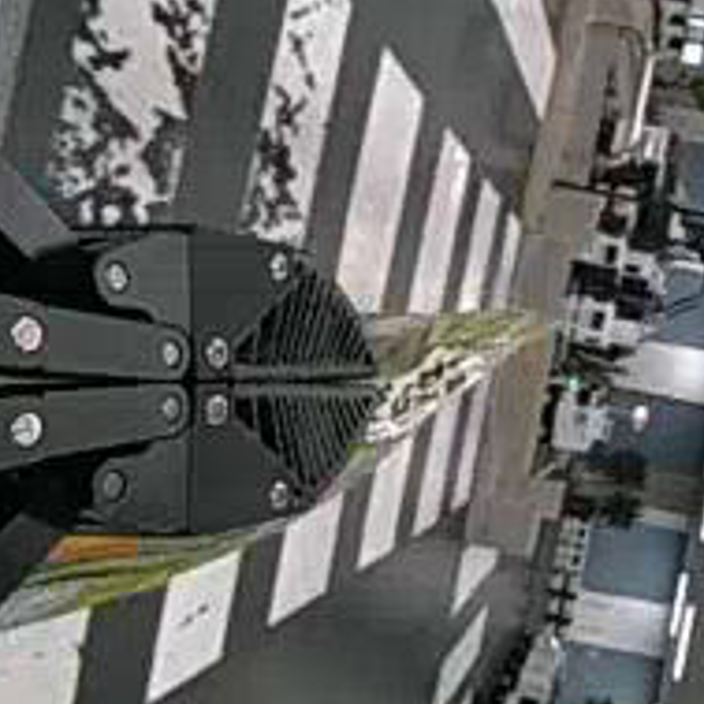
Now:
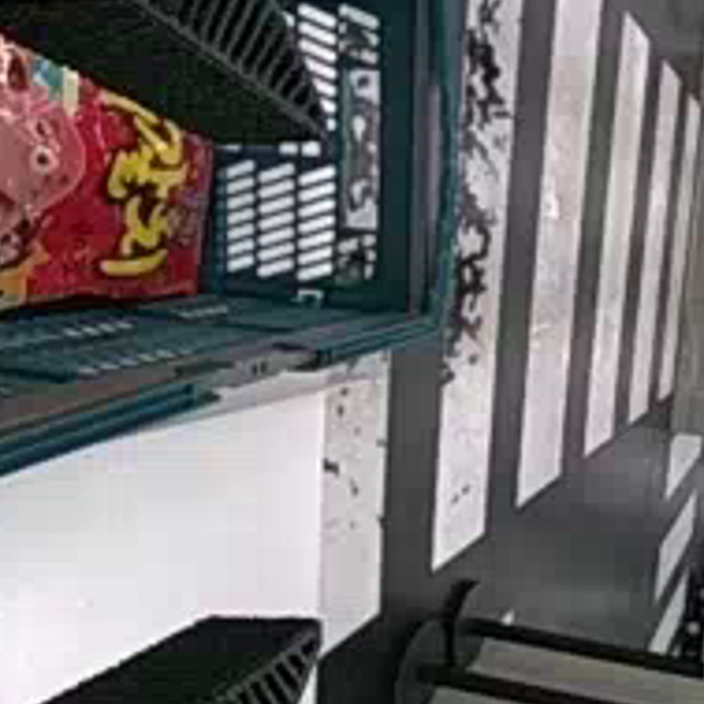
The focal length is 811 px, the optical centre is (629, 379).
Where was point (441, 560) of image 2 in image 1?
[159, 691]
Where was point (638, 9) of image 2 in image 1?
[461, 126]
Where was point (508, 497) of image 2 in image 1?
[258, 616]
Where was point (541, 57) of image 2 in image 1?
[347, 162]
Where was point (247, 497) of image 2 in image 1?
out of view
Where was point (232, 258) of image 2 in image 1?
out of view
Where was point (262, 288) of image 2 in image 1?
out of view
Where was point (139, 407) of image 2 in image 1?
out of view
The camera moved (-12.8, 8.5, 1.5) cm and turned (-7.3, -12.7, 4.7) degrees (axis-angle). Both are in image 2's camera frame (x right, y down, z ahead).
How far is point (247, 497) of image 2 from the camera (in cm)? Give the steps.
In image 1: out of view, so can't triangulate
Depth ≈ 56.3 cm
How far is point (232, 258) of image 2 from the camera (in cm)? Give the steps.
In image 1: out of view, so can't triangulate
Depth ≈ 48.3 cm
